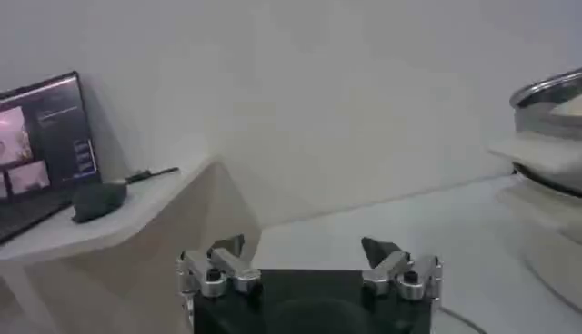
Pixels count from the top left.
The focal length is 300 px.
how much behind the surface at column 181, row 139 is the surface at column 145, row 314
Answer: The surface at column 145, row 314 is farther by 17.3 cm.
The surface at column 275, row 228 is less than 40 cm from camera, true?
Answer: no
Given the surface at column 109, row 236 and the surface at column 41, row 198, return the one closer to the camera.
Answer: The nearer one is the surface at column 109, row 236.
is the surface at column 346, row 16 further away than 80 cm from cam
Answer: no
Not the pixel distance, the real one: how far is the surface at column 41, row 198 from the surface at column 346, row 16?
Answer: The distance is about 71.5 cm.
